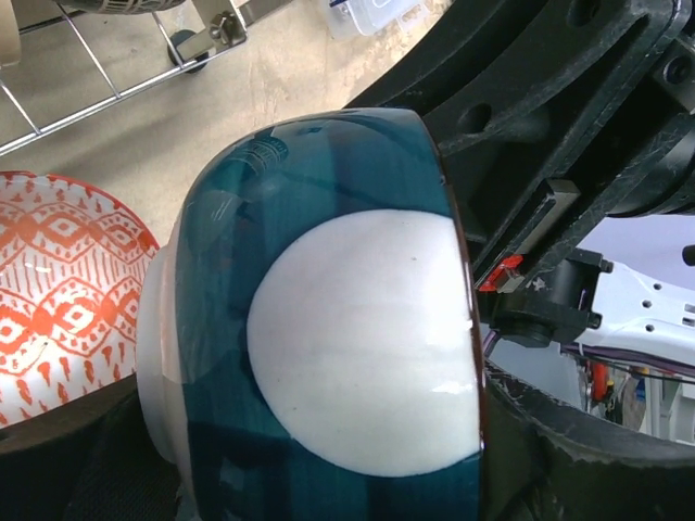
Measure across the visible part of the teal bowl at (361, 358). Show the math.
Physical size ~ 6.3 cm
Edge pixels: (139, 318), (475, 313)
Size in pixels = sqrt((475 - 139)**2 + (318 - 313)**2) = 336 px
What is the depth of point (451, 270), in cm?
7.5
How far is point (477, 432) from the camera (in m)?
0.075
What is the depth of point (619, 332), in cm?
35.5
